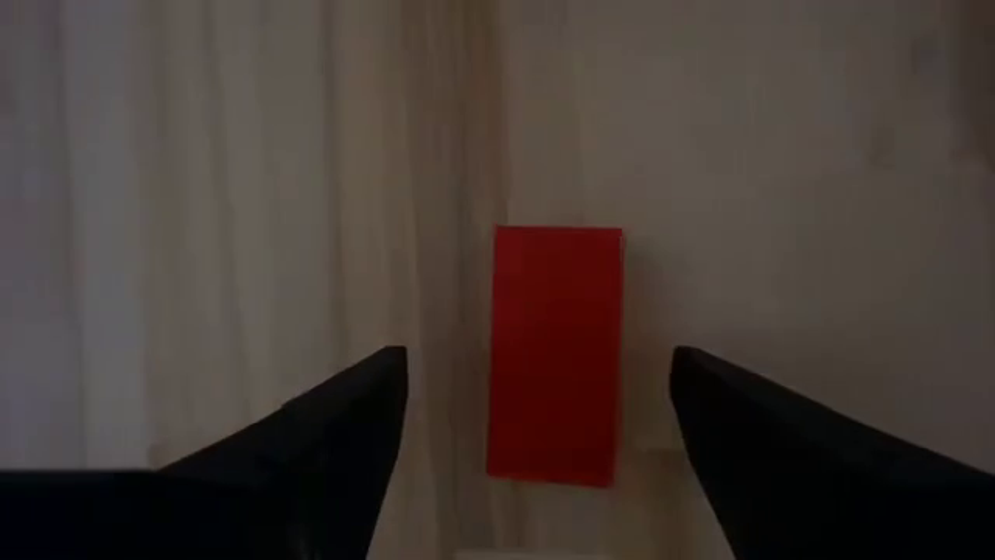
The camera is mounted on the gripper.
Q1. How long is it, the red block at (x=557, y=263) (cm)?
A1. 5.7 cm

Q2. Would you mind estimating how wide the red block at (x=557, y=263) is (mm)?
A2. 28 mm

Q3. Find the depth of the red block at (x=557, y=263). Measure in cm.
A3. 11.4 cm

